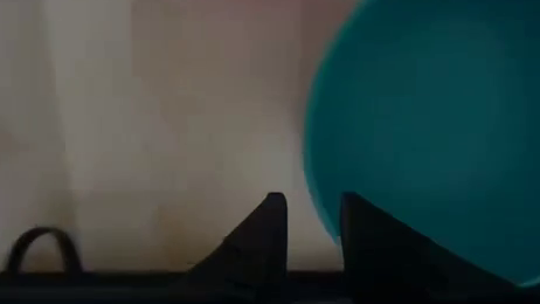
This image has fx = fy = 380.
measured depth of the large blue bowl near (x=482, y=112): 0.209 m
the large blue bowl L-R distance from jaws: Right 0.100 m
